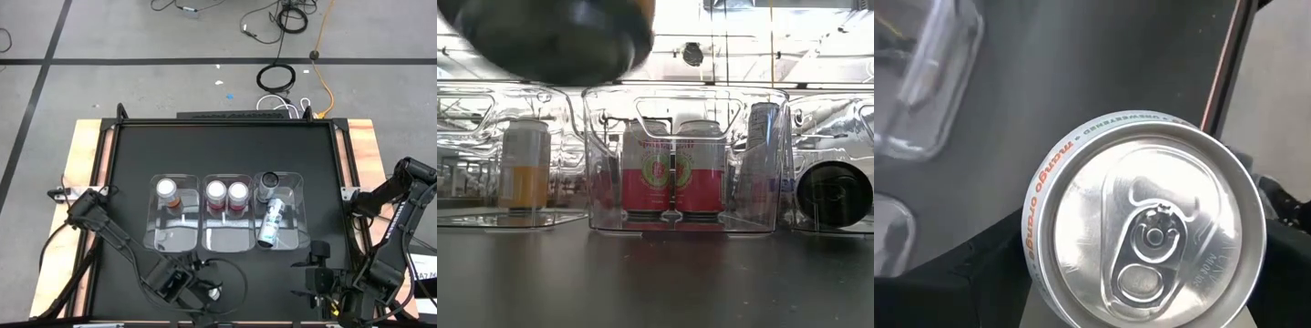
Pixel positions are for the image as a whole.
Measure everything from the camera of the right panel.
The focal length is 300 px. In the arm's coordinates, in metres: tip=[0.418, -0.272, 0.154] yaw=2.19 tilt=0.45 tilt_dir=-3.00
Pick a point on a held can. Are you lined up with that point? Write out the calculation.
Held can: pixel (1145, 224)
Going straight down, the gripper lands at: (1128, 218)
Offset right in the picture ≈ -0.008 m (measured parallel to the ground, though from here the point appears right of the landing spot)
Offset up in the picture ≈ 0.004 m
Picture right, in the arm's axes = (cos(yaw), sin(yaw)) = (cos(2.19), sin(2.19)) = (-0.580, 0.814)
Picture up, in the arm's axes = (-sin(yaw), cos(yaw)) = (-0.814, -0.580)
Move = offset right × picture right + offset up × picture up = -0.008 × (-0.580, 0.814) + 0.004 × (-0.814, -0.580) = (0.001, -0.009) m
Goal = tip + move = (0.418, -0.272) + (0.001, -0.009) = (0.419, -0.281) m
Distance to move = √(0.001² + (-0.009)²) = 0.009 m
Lined up (within 0.02 m)? 0.009 < 0.02, so yes
